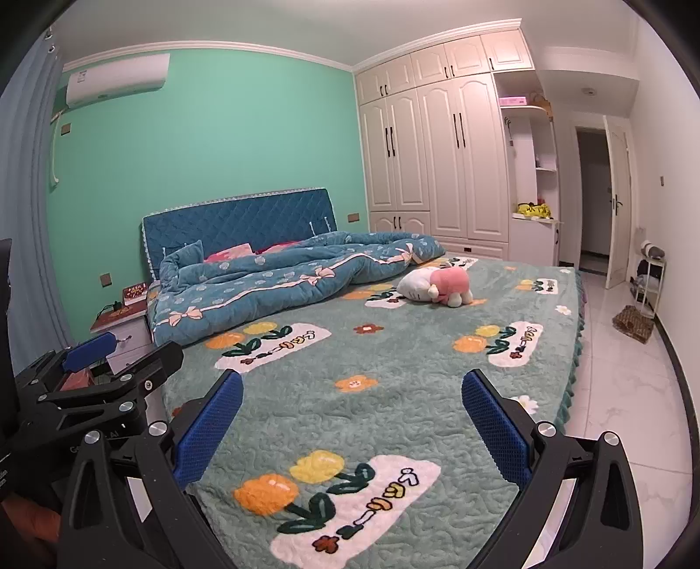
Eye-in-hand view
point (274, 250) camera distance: 2.19 meters
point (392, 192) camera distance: 2.72 meters
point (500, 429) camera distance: 0.08 meters
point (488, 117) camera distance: 1.71 meters
